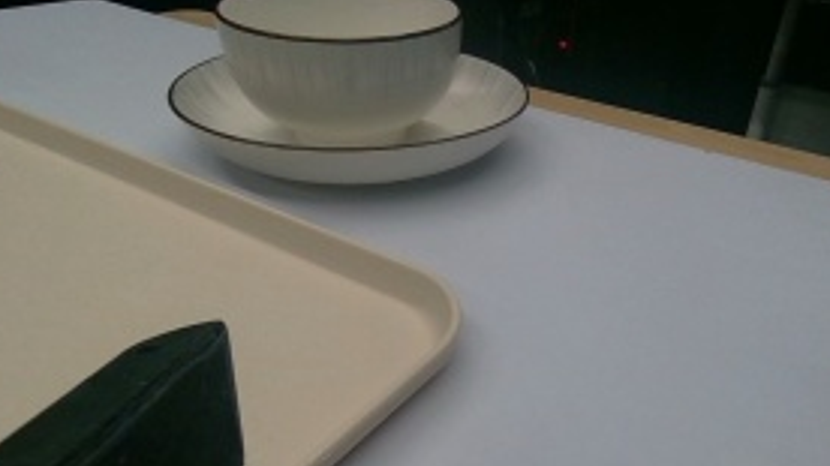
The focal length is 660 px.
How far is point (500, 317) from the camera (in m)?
0.23
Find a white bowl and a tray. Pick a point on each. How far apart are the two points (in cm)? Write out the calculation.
White bowl: pixel (344, 49), depth ≈ 26.4 cm
Tray: pixel (52, 248), depth ≈ 24.8 cm
Gap across the image ≈ 13.5 cm
Depth gap = 26.4 − 24.8 = 1.6 cm
Distance = √(gap across the image² + depth gap²) = √(13.5² + 1.6²) = 13.6 cm
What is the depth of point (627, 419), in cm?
19.4
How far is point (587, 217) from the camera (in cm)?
30.0
